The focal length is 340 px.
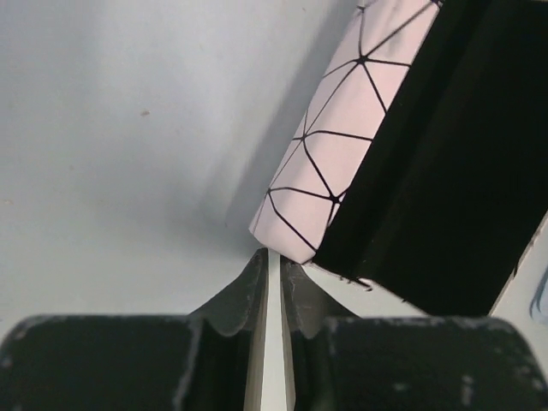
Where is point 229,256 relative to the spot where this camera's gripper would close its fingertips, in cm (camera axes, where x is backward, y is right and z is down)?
(0.1, -1.8, 0.3)

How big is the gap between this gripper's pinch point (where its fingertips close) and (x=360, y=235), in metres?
0.042

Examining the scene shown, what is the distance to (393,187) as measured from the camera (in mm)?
154

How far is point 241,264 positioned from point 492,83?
14.5 centimetres

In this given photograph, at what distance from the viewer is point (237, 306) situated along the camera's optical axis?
8.3 cm

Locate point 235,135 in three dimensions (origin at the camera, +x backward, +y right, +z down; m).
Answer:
(-0.140, -0.016, -0.031)

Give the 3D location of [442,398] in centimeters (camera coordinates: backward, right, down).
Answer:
(-2.9, 1.5, 1.7)

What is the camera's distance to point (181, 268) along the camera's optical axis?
5.67 inches

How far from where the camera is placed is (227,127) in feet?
0.455

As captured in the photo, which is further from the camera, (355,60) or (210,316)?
(355,60)

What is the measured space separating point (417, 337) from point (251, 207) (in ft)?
0.387

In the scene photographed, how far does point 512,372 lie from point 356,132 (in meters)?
0.098

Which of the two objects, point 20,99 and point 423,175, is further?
point 423,175

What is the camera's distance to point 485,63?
15.3cm

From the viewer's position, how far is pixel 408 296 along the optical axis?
17.2 cm

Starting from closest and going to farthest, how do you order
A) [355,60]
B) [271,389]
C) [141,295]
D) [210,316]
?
[210,316], [355,60], [141,295], [271,389]

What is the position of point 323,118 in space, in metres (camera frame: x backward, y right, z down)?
(-0.120, 0.018, -0.033)

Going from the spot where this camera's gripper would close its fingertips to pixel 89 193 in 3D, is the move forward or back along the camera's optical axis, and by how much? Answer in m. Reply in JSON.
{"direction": "back", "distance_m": 0.020}

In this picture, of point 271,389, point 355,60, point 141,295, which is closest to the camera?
point 355,60

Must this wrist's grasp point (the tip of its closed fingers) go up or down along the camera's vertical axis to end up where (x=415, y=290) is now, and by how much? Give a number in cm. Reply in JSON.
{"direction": "down", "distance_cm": 2.5}

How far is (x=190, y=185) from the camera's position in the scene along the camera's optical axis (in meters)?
0.139

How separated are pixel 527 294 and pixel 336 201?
16.7cm

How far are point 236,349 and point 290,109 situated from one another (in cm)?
11.6

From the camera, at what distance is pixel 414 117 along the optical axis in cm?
15.1

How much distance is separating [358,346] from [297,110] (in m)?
0.126

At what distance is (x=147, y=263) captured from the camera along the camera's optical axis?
0.140m

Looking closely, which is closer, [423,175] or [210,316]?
[210,316]
